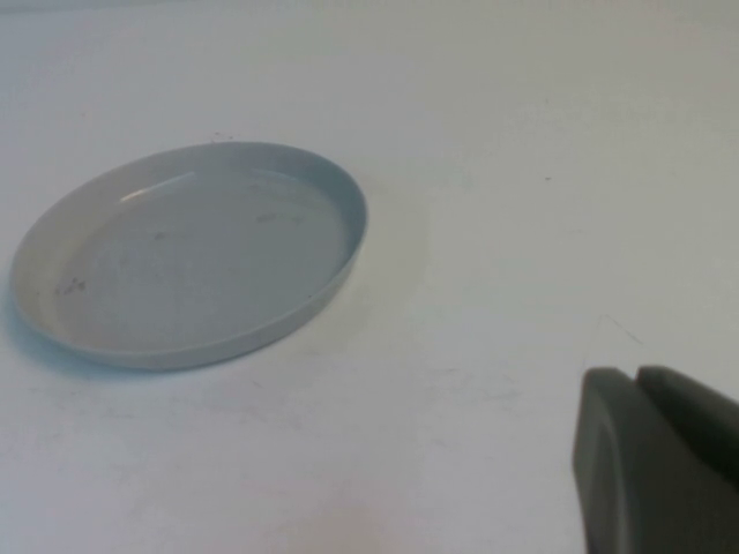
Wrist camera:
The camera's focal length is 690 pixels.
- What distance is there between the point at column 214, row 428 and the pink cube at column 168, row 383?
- not visible
- distance from camera to the grey-blue plate at column 189, row 249?
- 36.3 cm
